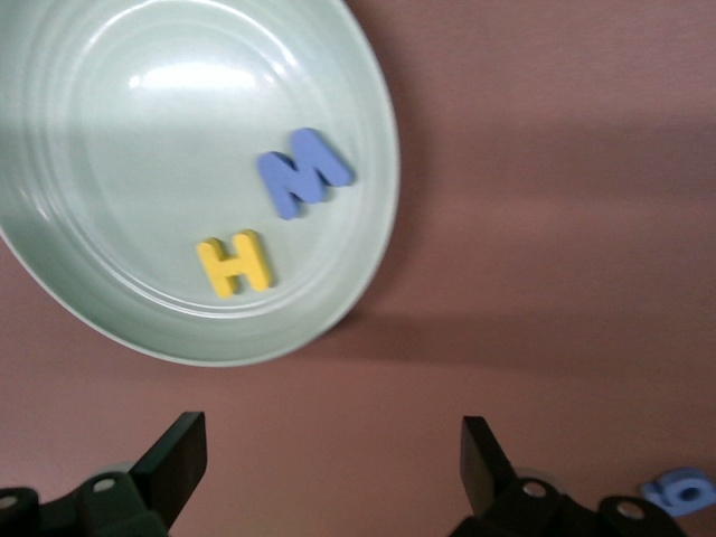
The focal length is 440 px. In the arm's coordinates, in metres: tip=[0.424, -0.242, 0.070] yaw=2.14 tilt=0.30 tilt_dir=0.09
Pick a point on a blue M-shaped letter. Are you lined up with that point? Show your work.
Blue M-shaped letter: pixel (294, 179)
Where the gripper would land: (362, 336)
Error right in the image ≈ -0.028 m
Error up in the image ≈ 0.087 m
Image right, in the arm's axes = (cos(yaw), sin(yaw)) = (cos(2.14), sin(2.14)) = (-0.539, 0.842)
Image up, in the arm's axes = (-sin(yaw), cos(yaw)) = (-0.842, -0.539)
Move = error right · image right + error up · image up = -0.028 · (-0.539, 0.842) + 0.087 · (-0.842, -0.539) = (-0.058, -0.070) m
Target = tip + move = (0.424, -0.242) + (-0.058, -0.070) = (0.366, -0.312) m
Length of the move = √((-0.058)² + (-0.070)²) = 0.091 m
Lined up (within 0.02 m)? 0.091 ≥ 0.02, so no
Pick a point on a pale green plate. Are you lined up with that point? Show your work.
Pale green plate: pixel (142, 109)
Where the gripper would land: (362, 336)
Error right in the image ≈ -0.101 m
Error up in the image ≈ 0.118 m
Image right, in the arm's axes = (cos(yaw), sin(yaw)) = (cos(2.14), sin(2.14)) = (-0.539, 0.842)
Image up, in the arm's axes = (-sin(yaw), cos(yaw)) = (-0.842, -0.539)
Move = error right · image right + error up · image up = -0.101 · (-0.539, 0.842) + 0.118 · (-0.842, -0.539) = (-0.045, -0.149) m
Target = tip + move = (0.424, -0.242) + (-0.045, -0.149) = (0.379, -0.391) m
Length of the move = √((-0.045)² + (-0.149)²) = 0.156 m
Lined up (within 0.02 m)? 0.156 ≥ 0.02, so no
